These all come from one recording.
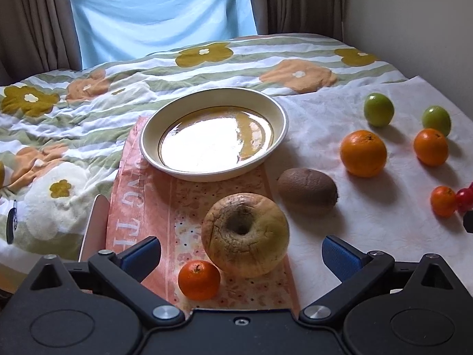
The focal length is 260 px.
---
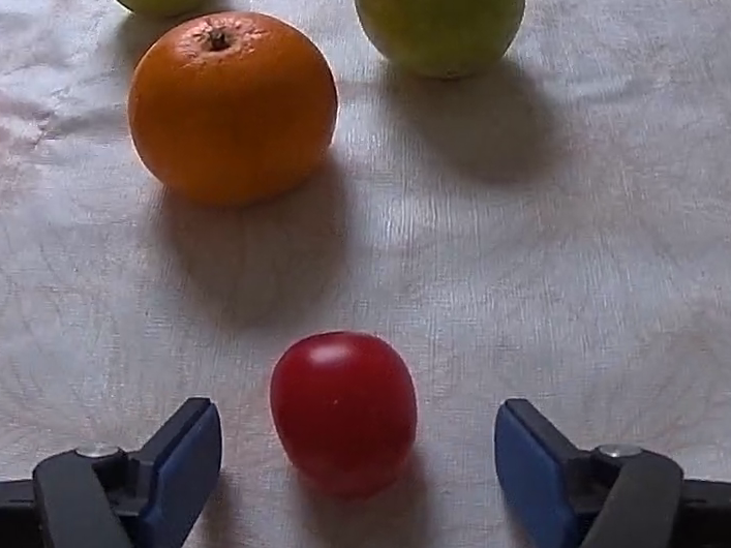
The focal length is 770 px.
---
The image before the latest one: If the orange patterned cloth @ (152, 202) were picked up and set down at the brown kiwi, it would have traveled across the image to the right.
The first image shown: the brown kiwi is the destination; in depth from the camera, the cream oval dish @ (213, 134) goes closer
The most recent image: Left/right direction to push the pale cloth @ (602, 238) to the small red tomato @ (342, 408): left.
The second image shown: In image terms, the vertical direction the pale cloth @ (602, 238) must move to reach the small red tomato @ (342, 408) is down.
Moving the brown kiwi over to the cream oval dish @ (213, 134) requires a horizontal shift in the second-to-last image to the left.
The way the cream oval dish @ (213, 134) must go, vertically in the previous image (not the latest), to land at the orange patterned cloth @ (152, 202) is down.
